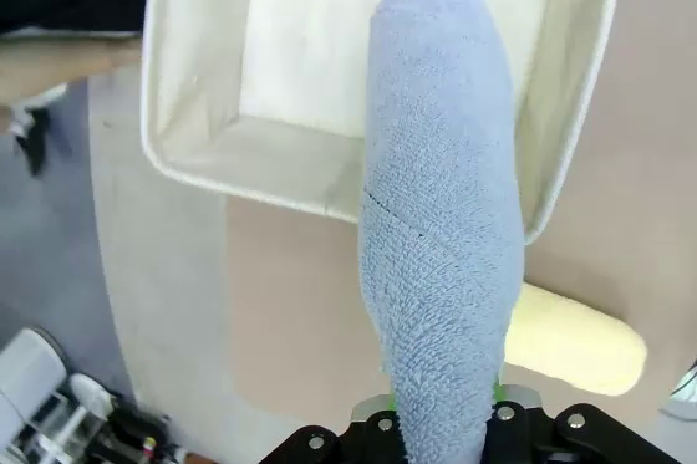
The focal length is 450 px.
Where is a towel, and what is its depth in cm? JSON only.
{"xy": [436, 249], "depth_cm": 13.1}
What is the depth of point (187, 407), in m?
2.109
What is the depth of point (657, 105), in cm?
35.4
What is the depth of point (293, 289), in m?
0.503
